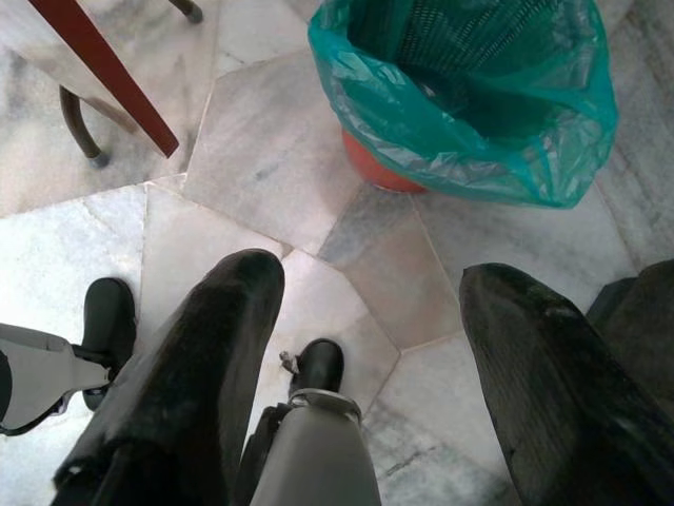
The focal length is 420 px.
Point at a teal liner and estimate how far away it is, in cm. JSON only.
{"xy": [463, 95], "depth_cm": 61.0}
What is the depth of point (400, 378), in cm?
64.1
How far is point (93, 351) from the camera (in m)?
0.57
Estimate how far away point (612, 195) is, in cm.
67.8
